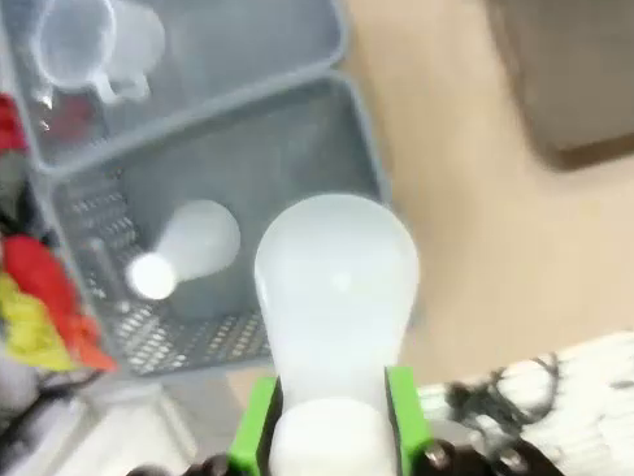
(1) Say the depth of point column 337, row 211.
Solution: 216 mm.
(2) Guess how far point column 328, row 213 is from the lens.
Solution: 215 mm.
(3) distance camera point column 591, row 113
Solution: 421 mm.
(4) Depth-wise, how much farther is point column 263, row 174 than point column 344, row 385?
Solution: 348 mm.
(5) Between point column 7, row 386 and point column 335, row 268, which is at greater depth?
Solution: Point column 7, row 386.
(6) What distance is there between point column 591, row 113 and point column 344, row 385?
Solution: 429 mm.
